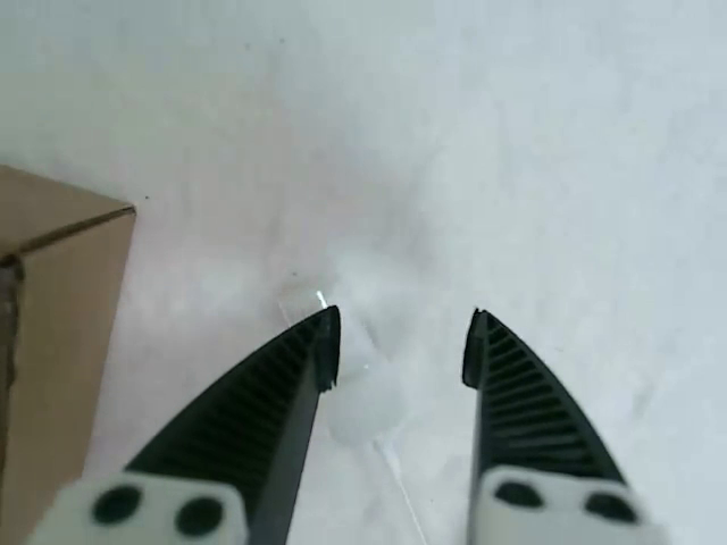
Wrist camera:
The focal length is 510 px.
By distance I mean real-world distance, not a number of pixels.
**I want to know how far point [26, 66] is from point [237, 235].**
Roughly 6.6 centimetres

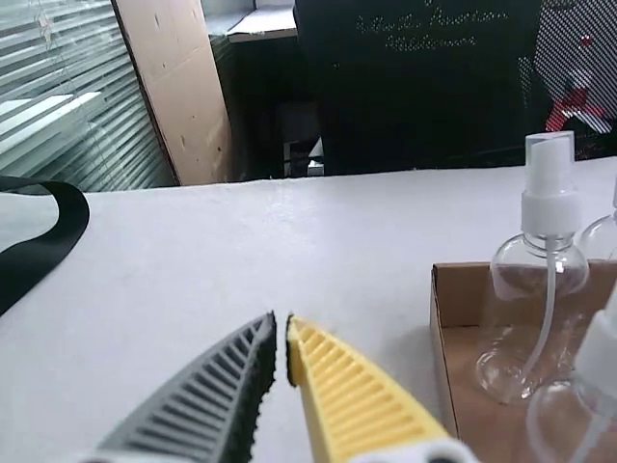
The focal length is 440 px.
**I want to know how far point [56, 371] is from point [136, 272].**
Roughly 10.8 centimetres

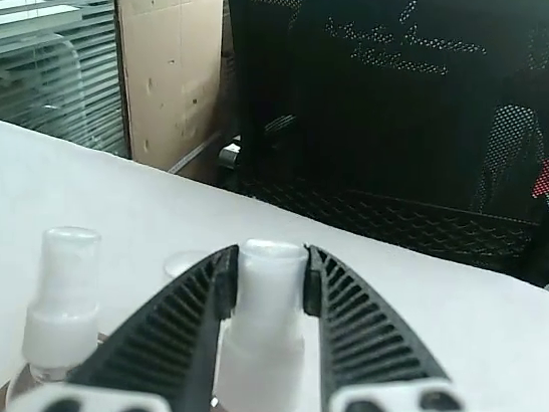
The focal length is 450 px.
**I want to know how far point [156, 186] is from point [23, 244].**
Roughly 12.1 centimetres

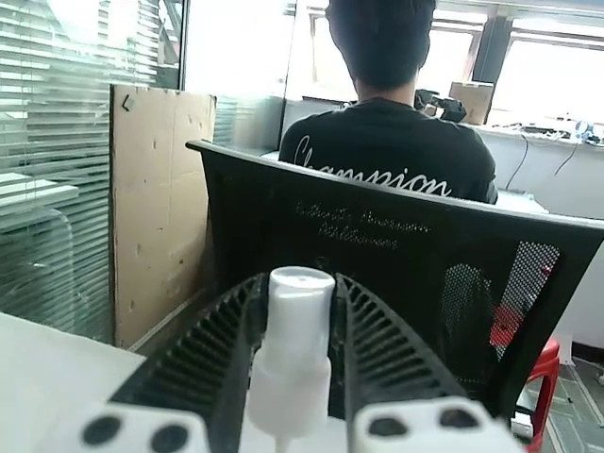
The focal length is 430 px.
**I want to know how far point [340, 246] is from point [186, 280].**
Roughly 101.9 centimetres

